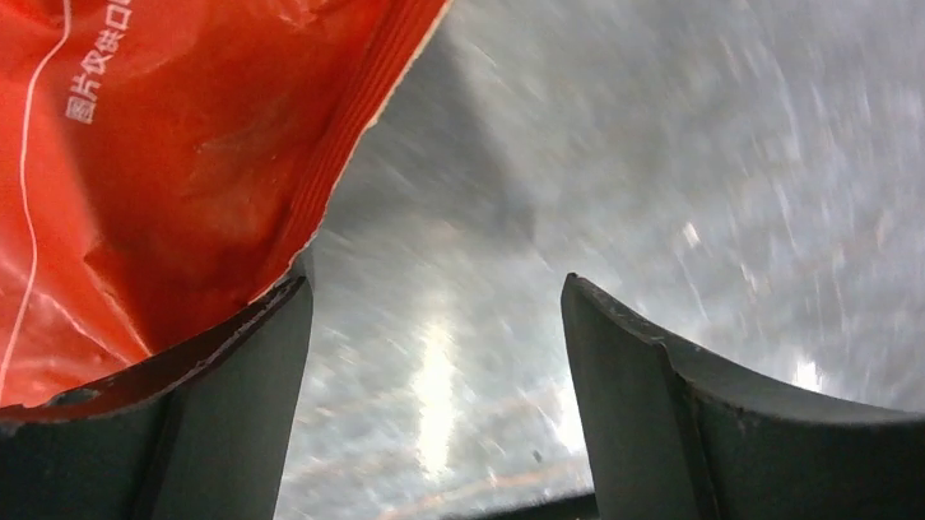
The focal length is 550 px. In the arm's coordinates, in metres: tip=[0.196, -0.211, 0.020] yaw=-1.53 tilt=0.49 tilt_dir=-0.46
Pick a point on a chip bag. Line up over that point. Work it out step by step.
Chip bag: pixel (150, 61)
Where the gripper would land: (426, 268)
Error right in the picture ≈ -0.057 m
Error up in the picture ≈ 0.064 m
Picture right, in the arm's axes = (cos(yaw), sin(yaw)) = (cos(-1.53), sin(-1.53)) = (0.041, -0.999)
Picture up, in the arm's axes = (-sin(yaw), cos(yaw)) = (0.999, 0.041)
Move = error right × picture right + error up × picture up = -0.057 × (0.041, -0.999) + 0.064 × (0.999, 0.041) = (0.062, 0.060) m
Goal = tip + move = (0.196, -0.211) + (0.062, 0.060) = (0.258, -0.151) m
Length of the move = √(0.062² + 0.060²) = 0.086 m
Lined up to begin with (within 0.02 m)? 0.086 ≥ 0.02, so no
